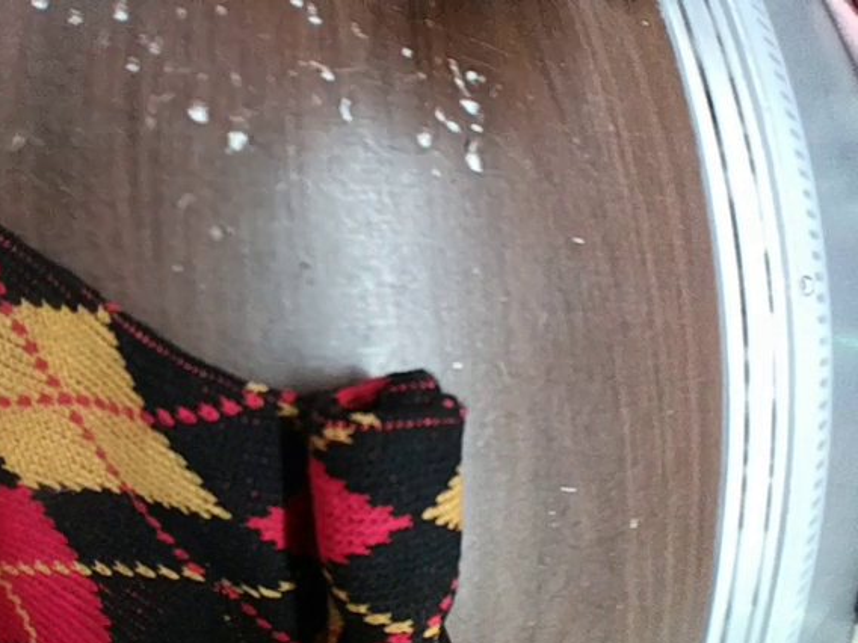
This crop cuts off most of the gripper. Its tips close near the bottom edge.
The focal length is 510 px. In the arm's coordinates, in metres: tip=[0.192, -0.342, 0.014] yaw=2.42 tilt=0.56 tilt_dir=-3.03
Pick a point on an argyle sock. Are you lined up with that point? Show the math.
Argyle sock: pixel (171, 539)
Where the gripper would land: (374, 617)
Gap right in the image ~ -0.041 m
Gap up in the image ~ 0.027 m
Image right, in the arm's axes = (cos(yaw), sin(yaw)) = (cos(2.42), sin(2.42)) = (-0.751, 0.661)
Image up, in the arm's axes = (-sin(yaw), cos(yaw)) = (-0.661, -0.751)
Move = gap right * image right + gap up * image up = -0.041 * (-0.751, 0.661) + 0.027 * (-0.661, -0.751) = (0.013, -0.047) m
New position = tip + move = (0.192, -0.342) + (0.013, -0.047) = (0.205, -0.389) m
Distance to move = sqrt(0.013**2 + (-0.047)**2) = 0.049 m
Lined up (within 0.02 m)? 0.049 >= 0.02, so no
